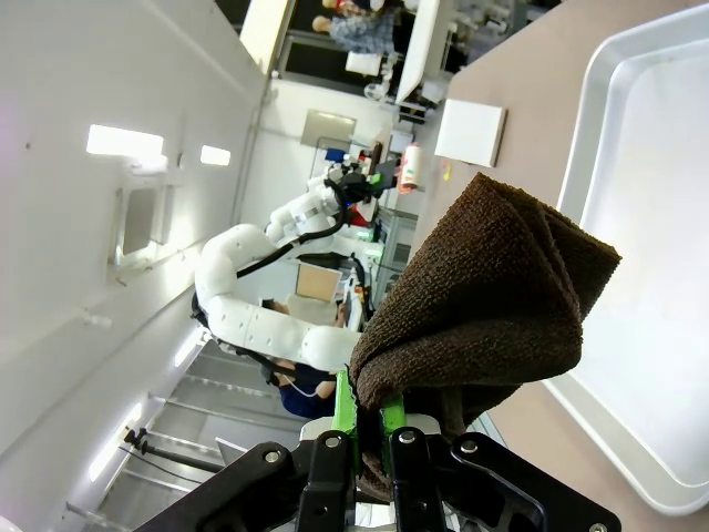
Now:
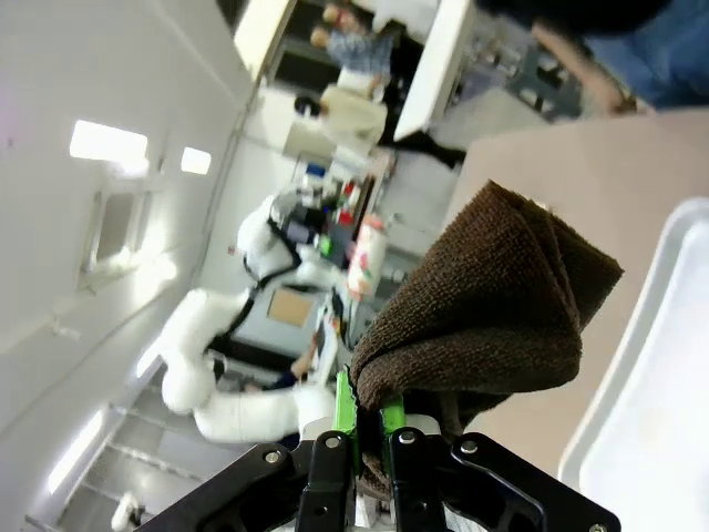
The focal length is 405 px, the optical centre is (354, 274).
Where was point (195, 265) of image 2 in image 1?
hidden
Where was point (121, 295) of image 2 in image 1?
[152, 286]
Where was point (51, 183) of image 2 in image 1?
[73, 180]
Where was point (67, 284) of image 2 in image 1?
[96, 276]
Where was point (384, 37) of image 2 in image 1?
[384, 15]
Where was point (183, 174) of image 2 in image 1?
[204, 167]
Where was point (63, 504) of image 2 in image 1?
[104, 491]
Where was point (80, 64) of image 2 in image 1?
[89, 68]
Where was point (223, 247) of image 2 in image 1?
hidden
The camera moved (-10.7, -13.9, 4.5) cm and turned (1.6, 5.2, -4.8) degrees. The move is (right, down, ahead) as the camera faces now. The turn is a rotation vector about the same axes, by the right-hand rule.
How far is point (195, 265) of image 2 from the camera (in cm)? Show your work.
Match in image 1: hidden, so can't triangulate
Depth by eye ≈ 534.8 cm
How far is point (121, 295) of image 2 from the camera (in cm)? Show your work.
Match in image 1: (152, 286)
Lens distortion: too large to triangulate
Depth by eye ≈ 320.3 cm
